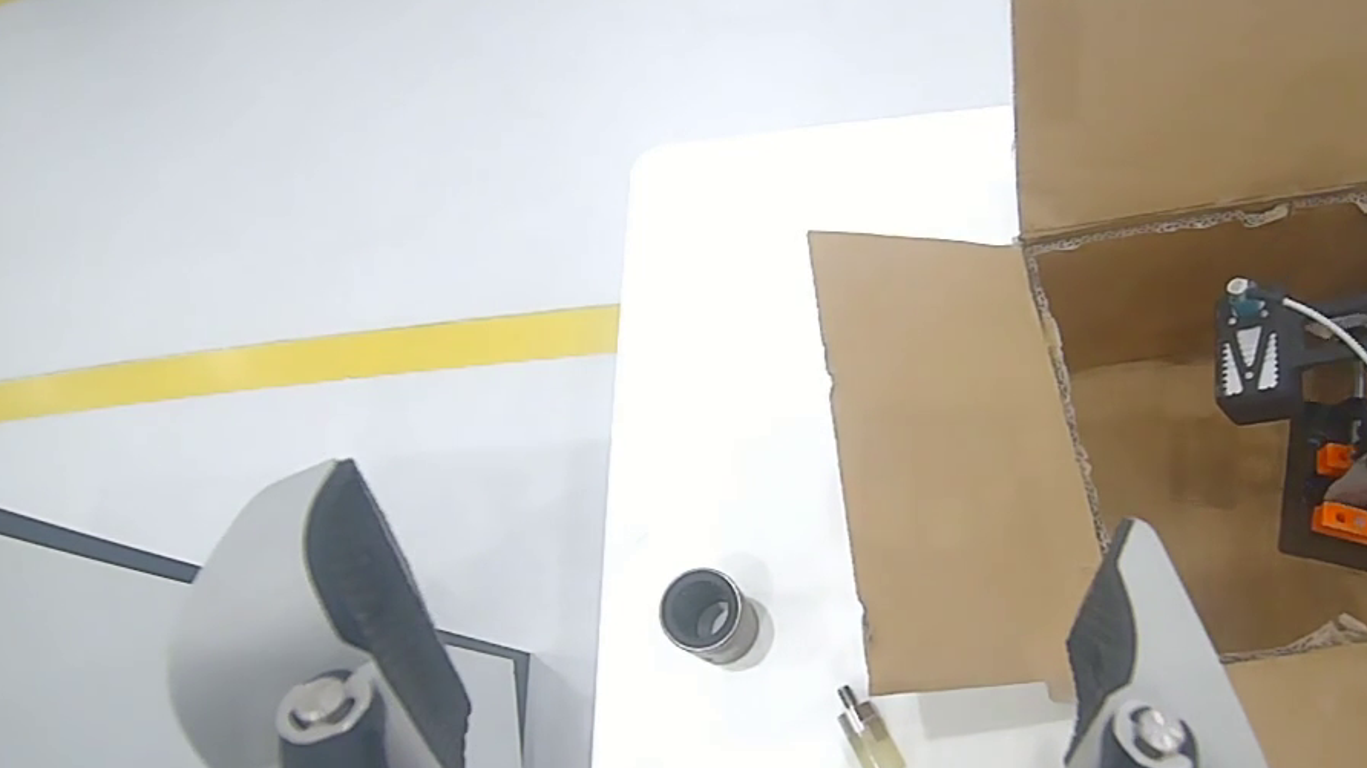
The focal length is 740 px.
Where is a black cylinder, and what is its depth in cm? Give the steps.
Position in the image: (713, 618)
Edges: (682, 649), (738, 588)
Size in the image = √((738 - 682)² + (649 - 588)²) = 83 px
True size ≈ 4.9 cm
Depth = focal length × true size / size in the image = 740 × 4.9 / 83 = 43.7 cm
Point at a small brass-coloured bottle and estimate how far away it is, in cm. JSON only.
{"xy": [871, 744], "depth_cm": 46.5}
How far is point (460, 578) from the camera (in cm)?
119.6
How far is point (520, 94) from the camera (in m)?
1.55
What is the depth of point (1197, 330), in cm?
49.9
